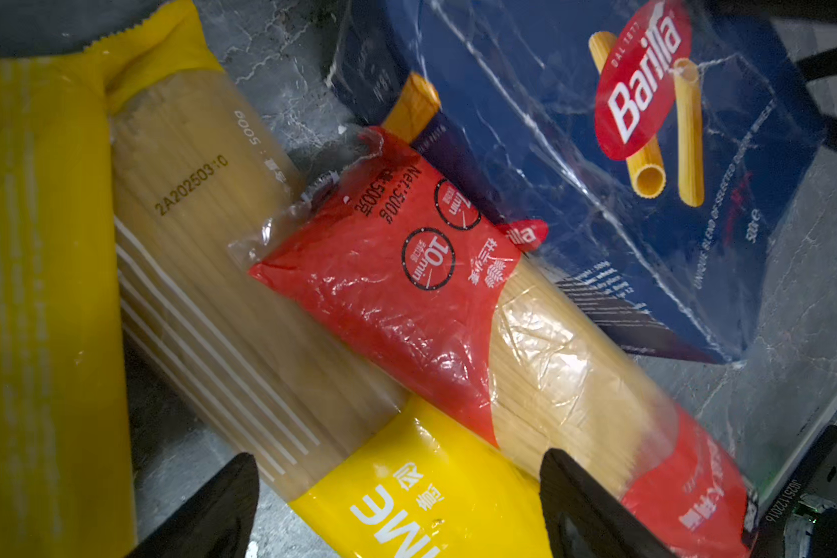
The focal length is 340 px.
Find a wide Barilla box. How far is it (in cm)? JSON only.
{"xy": [622, 126], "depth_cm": 11.8}
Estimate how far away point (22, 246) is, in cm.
8.6
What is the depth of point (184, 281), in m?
0.107
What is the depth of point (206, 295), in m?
0.109
